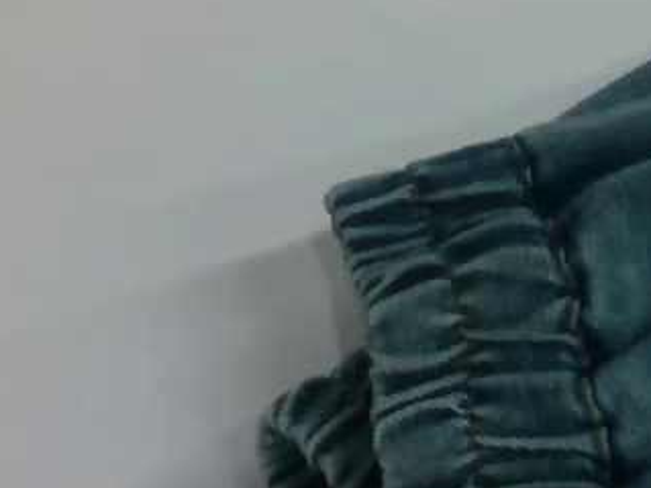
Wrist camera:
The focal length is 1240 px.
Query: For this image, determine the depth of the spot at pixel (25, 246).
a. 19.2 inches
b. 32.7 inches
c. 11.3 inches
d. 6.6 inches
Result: c
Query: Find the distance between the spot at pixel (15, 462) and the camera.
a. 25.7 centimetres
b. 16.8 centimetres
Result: a
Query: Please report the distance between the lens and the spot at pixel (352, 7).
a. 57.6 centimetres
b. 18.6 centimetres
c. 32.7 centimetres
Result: c
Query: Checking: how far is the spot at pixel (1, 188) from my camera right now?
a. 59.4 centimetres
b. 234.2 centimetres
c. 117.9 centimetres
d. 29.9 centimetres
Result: d
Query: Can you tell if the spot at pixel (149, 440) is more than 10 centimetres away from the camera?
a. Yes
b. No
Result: a
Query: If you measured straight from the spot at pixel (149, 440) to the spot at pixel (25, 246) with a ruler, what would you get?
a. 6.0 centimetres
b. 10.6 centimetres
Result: a
